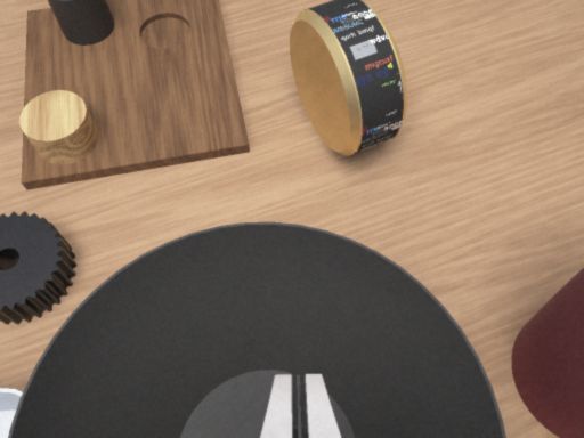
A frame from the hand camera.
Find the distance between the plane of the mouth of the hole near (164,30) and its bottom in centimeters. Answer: 0.4
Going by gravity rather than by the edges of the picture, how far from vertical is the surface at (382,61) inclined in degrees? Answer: 53
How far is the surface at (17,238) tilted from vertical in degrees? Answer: 90
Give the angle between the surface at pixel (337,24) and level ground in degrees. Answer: 1
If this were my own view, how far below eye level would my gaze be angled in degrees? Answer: 61
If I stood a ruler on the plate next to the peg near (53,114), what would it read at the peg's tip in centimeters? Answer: 2.4
